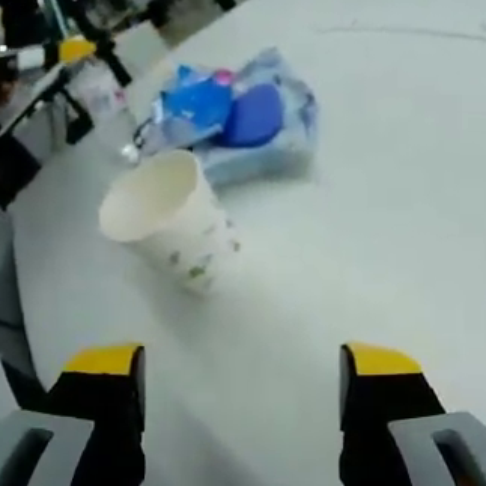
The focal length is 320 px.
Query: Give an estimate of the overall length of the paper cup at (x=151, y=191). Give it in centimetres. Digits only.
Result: 9.0
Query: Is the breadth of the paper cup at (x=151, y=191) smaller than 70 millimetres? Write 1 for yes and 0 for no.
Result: 1
